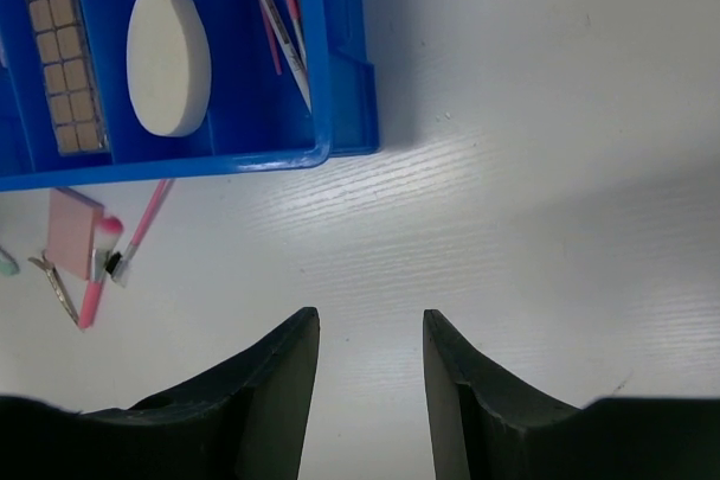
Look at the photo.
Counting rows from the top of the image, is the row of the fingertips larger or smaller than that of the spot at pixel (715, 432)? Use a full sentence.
The row number is smaller for the fingertips.
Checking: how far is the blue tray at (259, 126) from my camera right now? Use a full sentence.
From the viewpoint of this photo, the blue tray is 31.4 centimetres away.
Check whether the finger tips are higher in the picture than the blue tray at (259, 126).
No.
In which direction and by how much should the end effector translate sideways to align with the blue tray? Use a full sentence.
Measured left/right from the fingertips, the blue tray sits 8.2 centimetres left.
